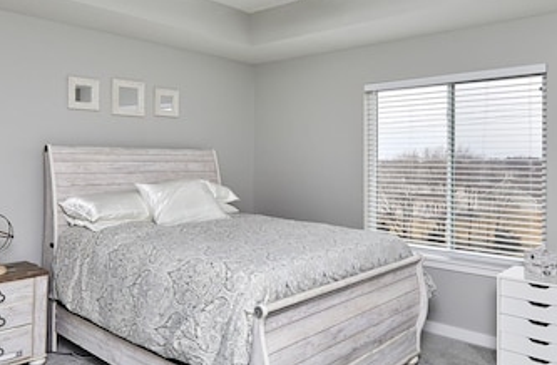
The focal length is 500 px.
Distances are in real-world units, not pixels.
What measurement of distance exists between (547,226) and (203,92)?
321 centimetres

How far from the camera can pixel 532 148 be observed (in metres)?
3.61

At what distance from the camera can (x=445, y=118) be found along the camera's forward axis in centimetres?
403

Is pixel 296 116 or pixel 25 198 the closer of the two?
pixel 25 198

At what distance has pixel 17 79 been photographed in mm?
3640

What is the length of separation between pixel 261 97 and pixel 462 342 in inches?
119

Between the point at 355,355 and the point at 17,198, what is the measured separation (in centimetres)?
264

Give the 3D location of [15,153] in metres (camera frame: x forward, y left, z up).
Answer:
(3.68, 1.93, 0.22)

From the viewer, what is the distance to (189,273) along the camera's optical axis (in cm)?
255

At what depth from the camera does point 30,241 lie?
380cm

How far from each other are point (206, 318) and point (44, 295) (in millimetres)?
1584

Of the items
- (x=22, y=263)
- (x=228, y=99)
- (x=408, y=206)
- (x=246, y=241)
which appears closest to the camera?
(x=246, y=241)

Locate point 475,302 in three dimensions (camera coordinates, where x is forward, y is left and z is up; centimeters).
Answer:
(386, -150, -90)

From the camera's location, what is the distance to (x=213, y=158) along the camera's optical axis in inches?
190

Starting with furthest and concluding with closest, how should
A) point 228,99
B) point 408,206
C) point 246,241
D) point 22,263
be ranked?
point 228,99 > point 408,206 > point 22,263 > point 246,241

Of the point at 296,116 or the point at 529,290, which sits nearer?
the point at 529,290

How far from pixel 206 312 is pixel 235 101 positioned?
322 cm

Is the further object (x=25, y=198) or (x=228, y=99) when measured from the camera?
(x=228, y=99)

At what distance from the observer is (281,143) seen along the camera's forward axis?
5.17 m

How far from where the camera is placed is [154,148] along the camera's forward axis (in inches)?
177

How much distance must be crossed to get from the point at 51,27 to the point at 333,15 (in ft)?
7.19

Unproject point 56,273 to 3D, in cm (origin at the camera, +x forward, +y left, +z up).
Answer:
(353, 155, -62)

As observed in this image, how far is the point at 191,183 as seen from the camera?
4.14 m
